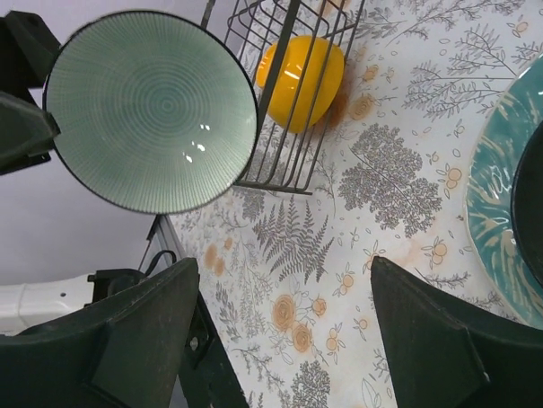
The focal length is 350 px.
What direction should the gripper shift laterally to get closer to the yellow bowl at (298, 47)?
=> Right
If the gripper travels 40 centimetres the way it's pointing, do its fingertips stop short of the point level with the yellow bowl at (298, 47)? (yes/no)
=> No
